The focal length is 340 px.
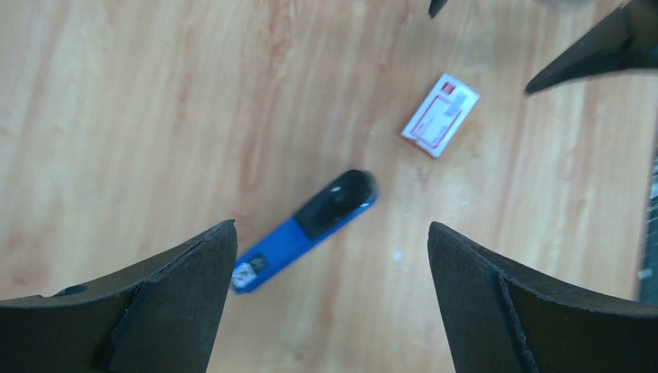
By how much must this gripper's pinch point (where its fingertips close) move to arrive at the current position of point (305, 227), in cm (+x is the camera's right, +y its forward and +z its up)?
(-2.1, 10.2, -1.1)

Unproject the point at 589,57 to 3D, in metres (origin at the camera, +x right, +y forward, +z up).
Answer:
(0.143, 0.186, 0.074)

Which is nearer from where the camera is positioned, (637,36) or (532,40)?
(637,36)

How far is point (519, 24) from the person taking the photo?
0.319 m

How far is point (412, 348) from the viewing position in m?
0.294

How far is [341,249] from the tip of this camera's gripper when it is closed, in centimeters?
15.9

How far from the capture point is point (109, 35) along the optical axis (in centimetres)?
32.9

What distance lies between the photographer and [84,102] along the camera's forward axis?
0.323m

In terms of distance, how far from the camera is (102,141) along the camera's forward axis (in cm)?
31.9

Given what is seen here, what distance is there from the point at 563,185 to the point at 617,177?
49 millimetres

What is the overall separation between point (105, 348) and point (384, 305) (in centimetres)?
26.1

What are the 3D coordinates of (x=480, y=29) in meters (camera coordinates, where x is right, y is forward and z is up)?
(0.140, 0.319, 0.153)

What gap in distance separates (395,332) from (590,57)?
24.5cm

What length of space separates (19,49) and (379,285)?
0.420m

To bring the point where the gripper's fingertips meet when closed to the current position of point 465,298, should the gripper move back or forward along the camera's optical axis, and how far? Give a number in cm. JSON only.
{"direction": "back", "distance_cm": 4.2}

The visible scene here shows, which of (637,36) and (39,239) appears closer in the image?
(637,36)

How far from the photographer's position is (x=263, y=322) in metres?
0.300

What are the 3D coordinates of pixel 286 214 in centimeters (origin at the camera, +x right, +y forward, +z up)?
(-4.4, 30.8, -2.2)

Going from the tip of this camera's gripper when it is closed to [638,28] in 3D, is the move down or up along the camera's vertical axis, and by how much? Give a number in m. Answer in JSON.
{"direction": "up", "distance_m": 0.093}

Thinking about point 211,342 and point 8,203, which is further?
point 8,203

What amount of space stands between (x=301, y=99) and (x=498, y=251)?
228 mm

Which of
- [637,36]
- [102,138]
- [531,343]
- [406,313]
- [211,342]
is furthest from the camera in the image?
[102,138]

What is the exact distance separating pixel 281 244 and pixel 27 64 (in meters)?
0.318

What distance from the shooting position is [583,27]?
1.037 feet

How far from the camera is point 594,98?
12.19 inches

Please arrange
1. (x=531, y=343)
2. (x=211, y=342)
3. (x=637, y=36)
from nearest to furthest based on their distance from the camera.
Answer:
(x=531, y=343)
(x=211, y=342)
(x=637, y=36)

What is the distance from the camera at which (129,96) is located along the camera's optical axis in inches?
12.70
